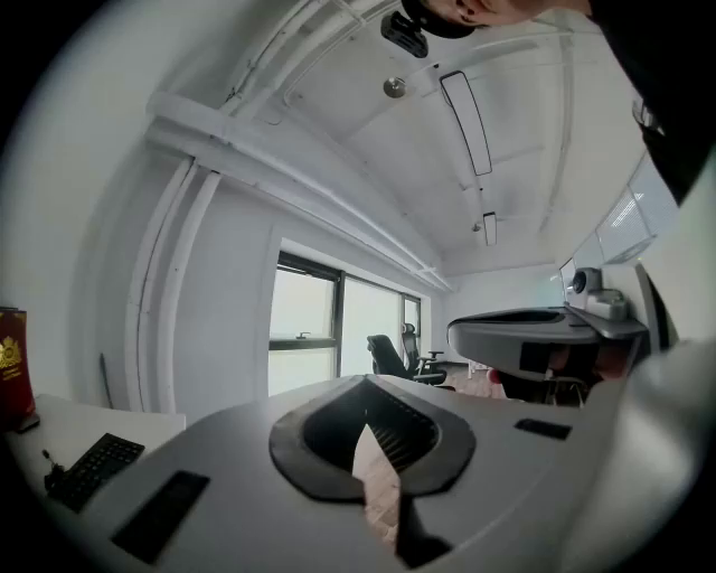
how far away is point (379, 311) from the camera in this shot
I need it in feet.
The estimated depth of point (379, 311) from the camera is 8.8 ft.
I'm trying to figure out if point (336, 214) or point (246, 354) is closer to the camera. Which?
Out of point (336, 214) and point (246, 354), closest to the camera is point (246, 354).
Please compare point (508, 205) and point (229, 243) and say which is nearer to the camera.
In the depth comparison of point (508, 205) and point (229, 243), the closer one is point (229, 243).
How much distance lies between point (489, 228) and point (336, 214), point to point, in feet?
Point (336, 214) lies at a distance from point (489, 228) of about 9.2 ft.
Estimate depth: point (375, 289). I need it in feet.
The range from the camera to point (375, 289) is 8.6 ft.
